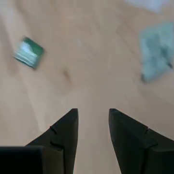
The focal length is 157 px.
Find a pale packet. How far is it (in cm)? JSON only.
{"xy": [158, 46], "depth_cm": 15.2}
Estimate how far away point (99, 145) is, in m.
0.176
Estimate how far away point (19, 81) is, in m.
0.247
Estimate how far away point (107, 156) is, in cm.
17.0
